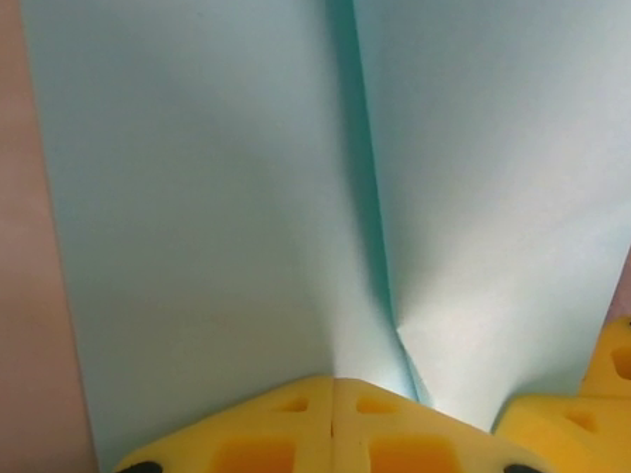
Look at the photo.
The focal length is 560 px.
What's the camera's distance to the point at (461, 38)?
2.8 inches
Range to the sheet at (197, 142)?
2.3 inches
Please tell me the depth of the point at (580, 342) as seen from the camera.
4.0 inches
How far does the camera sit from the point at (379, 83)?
2.8 inches
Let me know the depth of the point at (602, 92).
3.2 inches
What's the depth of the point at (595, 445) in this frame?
3.2 inches
